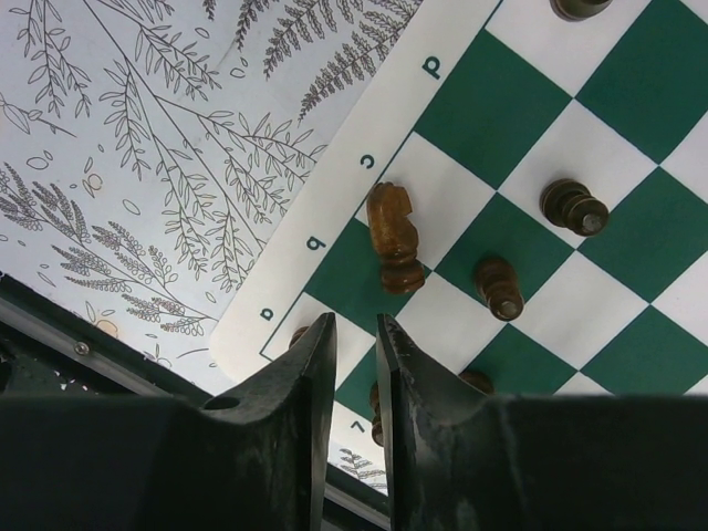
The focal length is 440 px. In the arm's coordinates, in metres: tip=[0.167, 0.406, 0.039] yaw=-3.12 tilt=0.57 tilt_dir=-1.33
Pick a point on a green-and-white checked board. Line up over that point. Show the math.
Green-and-white checked board: pixel (595, 102)
Going straight down, the gripper lands at: (362, 299)
Gap right in the image ≈ 0.076 m
Gap up in the image ≈ 0.073 m
Image right, in the arm's axes = (cos(yaw), sin(yaw)) = (cos(-3.12), sin(-3.12)) = (-1.000, -0.022)
Image up, in the arm's axes = (-sin(yaw), cos(yaw)) = (0.022, -1.000)
Move = gap right * image right + gap up * image up = 0.076 * (-1.000, -0.022) + 0.073 * (0.022, -1.000) = (-0.074, -0.075) m
Goal = tip + move = (0.167, 0.406) + (-0.074, -0.075) = (0.093, 0.331) m
Length of the move = sqrt((-0.074)^2 + (-0.075)^2) = 0.105 m
Already lined up (within 0.02 m)? 0.105 >= 0.02, so no
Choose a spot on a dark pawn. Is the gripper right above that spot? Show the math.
Dark pawn: pixel (569, 205)
Going straight down, the gripper lands at: (362, 299)
Gap right in the image ≈ 0.067 m
Gap up in the image ≈ 0.043 m
Image right, in the arm's axes = (cos(yaw), sin(yaw)) = (cos(-3.12), sin(-3.12)) = (-1.000, -0.022)
Image up, in the arm's axes = (-sin(yaw), cos(yaw)) = (0.022, -1.000)
Move = gap right * image right + gap up * image up = 0.067 * (-1.000, -0.022) + 0.043 * (0.022, -1.000) = (-0.066, -0.044) m
Goal = tip + move = (0.167, 0.406) + (-0.066, -0.044) = (0.101, 0.362) m
Length of the move = sqrt((-0.066)^2 + (-0.044)^2) = 0.079 m
Lined up (within 0.02 m)? 0.079 >= 0.02, so no
